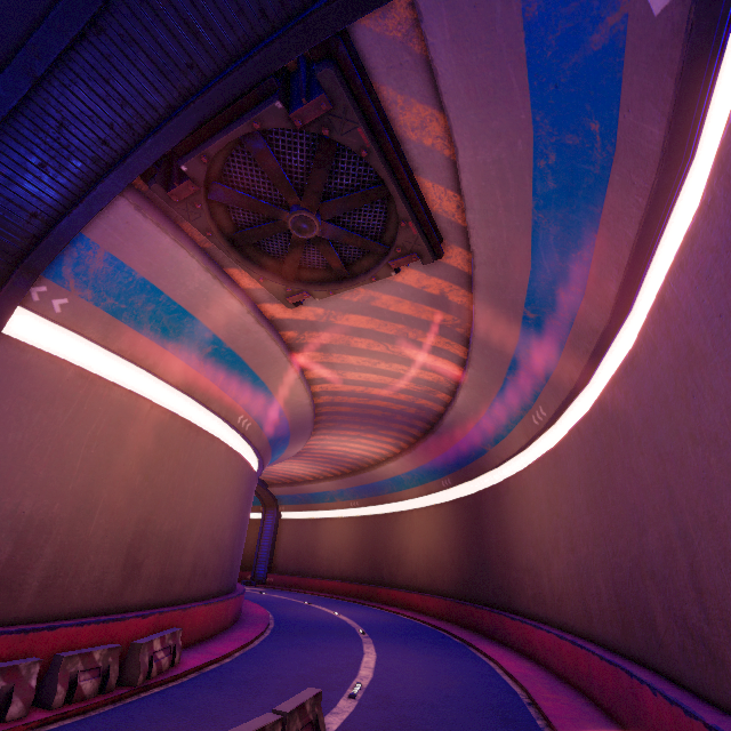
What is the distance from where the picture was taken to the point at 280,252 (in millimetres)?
11469

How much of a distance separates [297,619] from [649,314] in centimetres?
2387

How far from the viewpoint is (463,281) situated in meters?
12.2

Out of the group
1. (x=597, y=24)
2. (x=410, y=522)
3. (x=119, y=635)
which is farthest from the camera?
(x=410, y=522)

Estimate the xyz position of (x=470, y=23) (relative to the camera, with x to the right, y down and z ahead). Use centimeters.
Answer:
(164, -537, 574)

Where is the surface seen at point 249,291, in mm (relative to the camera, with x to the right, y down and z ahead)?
(-4218, -2680, 13297)

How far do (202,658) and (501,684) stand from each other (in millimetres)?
9766

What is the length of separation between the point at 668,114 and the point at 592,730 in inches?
480

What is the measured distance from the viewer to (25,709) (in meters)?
7.20

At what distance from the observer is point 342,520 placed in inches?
1651

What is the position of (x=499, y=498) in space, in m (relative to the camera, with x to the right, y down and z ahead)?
(7.64, 7.58, 20.81)

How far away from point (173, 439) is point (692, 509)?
14.7 m

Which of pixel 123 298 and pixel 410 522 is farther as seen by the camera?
pixel 410 522

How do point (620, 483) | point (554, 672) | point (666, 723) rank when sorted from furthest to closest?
point (554, 672), point (620, 483), point (666, 723)

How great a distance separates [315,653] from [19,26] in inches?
770

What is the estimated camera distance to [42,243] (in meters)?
8.95

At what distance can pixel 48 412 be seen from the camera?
9.80 m

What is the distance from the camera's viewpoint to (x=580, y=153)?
6.55 meters

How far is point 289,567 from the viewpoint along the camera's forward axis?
146 feet

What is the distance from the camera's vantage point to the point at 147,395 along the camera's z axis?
42.9 feet

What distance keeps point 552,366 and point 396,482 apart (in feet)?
81.2

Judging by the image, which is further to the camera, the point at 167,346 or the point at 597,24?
the point at 167,346

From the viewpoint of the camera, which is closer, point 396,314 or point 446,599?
point 396,314
